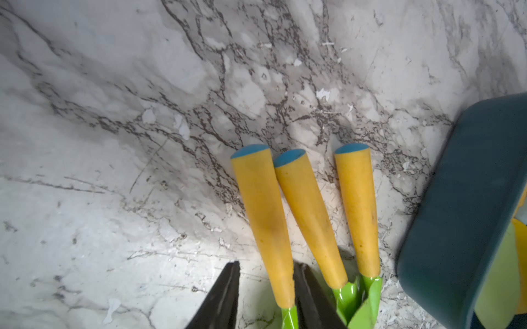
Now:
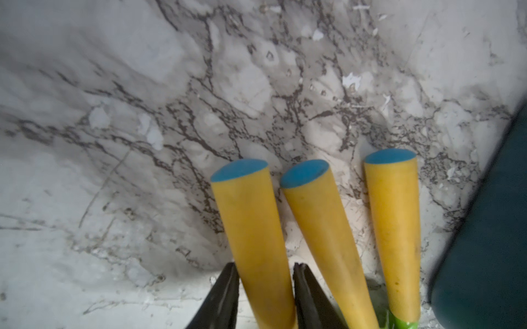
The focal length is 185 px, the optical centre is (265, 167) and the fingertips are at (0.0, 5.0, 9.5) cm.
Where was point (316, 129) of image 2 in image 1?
[298, 128]
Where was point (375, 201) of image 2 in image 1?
[342, 182]
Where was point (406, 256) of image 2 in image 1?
[366, 223]
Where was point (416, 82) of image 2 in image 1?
[372, 96]
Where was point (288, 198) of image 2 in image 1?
[277, 173]
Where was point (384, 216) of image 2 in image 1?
[348, 192]
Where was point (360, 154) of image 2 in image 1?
[331, 148]
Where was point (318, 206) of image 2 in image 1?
[297, 179]
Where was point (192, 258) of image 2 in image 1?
[206, 221]
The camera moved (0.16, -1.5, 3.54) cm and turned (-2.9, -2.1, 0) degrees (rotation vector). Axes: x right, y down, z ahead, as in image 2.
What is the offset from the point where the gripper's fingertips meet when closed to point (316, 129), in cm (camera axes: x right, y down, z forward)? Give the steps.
Match in image 1: (298, 128)
Lens distortion: small
Corrected for the turn = (298, 128) rotated by (2.9, 2.1, 0) degrees = (305, 118)
Shift in x = 305 − 316 = -11 px
Pixels from centre = 305 − 265 = 40 px
Depth = (focal length × move right − pixels from centre × move ahead) ÷ shift = (185 × 0.16 − 40 × 3.54) ÷ (-11) = (29.6 − 141.6) ÷ (-11) = -112 ÷ (-11) = 10.2 cm
Right of the camera = (x − centre x) × depth ÷ focal length = (316 − 265) × 10.2 ÷ 185 = 2.8 cm
Down from the camera = (y − centre y) × depth ÷ focal length = (129 − 167) × 10.2 ÷ 185 = -2.1 cm
From the fingertips = (right, down, depth) − fingertips = (2.8, -2.1, 10.2) − (0.0, 5.0, 9.5) = (2.8, -7.1, 0.7) cm
If I closed now, would that point be between the fingertips? no
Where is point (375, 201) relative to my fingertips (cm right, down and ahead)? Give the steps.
Match in image 1: (342, 182)
Lens distortion: small
Corrected for the turn = (342, 182) rotated by (2.9, 2.1, 0) degrees = (350, 173)
Shift in y = 173 − 201 = -28 px
Pixels from centre = 173 − 167 = 6 px
Depth = (focal length × move down − pixels from centre × move ahead) ÷ shift = (185 × (-1.5) − 6 × 3.54) ÷ (-28) = (-277.5 − 21.24) ÷ (-28) = -298.74 ÷ (-28) = 10.7 cm
Right of the camera ≈ 6.4 cm
Down from the camera ≈ 1.8 cm
From the fingertips = (right, down, depth) − fingertips = (6.4, 1.8, 10.7) − (0.0, 5.0, 9.5) = (6.4, -3.2, 1.2) cm
If I closed now, would that point be between the fingertips? no
